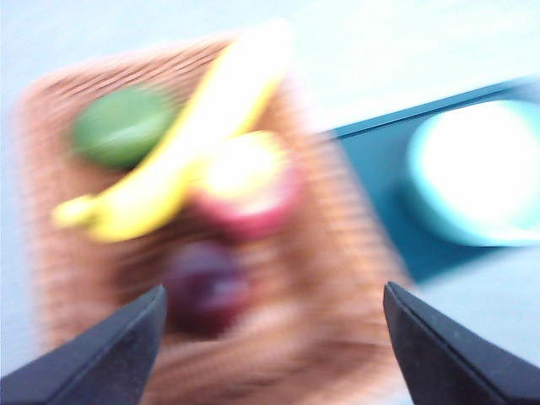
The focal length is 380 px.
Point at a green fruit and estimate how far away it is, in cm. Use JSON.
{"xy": [119, 128], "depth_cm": 27.4}
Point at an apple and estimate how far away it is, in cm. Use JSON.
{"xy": [248, 186], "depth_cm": 24.3}
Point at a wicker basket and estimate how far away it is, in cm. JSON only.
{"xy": [310, 345], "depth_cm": 26.6}
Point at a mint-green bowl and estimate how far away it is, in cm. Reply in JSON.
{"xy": [473, 181], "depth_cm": 32.7}
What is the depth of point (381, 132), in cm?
36.4
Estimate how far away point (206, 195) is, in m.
0.24
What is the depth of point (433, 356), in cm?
9.0
